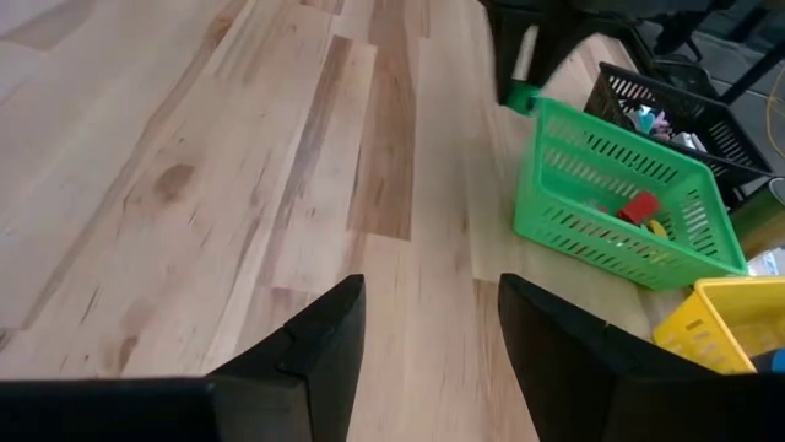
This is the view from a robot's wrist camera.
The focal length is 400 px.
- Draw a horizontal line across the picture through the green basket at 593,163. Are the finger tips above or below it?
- Below
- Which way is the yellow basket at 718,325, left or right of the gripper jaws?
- Right
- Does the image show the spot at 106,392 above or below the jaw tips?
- Below
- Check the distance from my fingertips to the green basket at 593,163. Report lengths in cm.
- 28.7 cm
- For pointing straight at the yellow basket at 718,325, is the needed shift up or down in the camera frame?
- Down
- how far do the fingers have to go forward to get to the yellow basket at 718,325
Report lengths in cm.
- 9.8 cm
